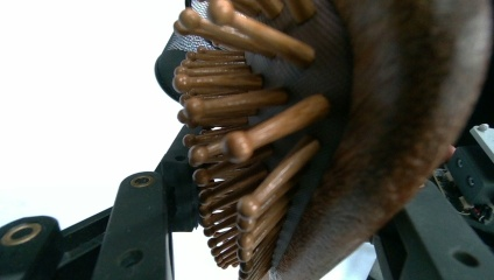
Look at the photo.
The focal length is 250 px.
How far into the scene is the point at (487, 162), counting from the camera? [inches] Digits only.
8.0

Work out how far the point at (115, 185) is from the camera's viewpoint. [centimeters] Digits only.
22.0

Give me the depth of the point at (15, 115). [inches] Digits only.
7.8

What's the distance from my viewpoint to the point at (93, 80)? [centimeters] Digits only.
24.8

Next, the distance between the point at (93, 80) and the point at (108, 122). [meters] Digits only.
0.047

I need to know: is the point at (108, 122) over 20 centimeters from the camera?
yep

